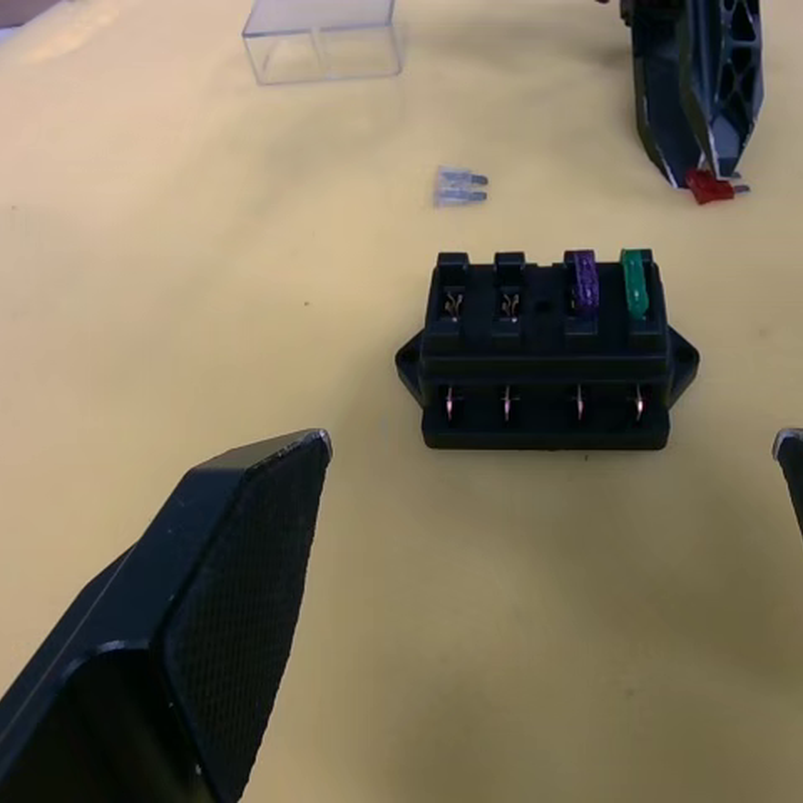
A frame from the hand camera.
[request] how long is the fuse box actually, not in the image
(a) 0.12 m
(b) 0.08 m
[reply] b
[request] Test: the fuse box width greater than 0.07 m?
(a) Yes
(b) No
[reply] b
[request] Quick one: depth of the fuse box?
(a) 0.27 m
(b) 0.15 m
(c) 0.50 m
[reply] b
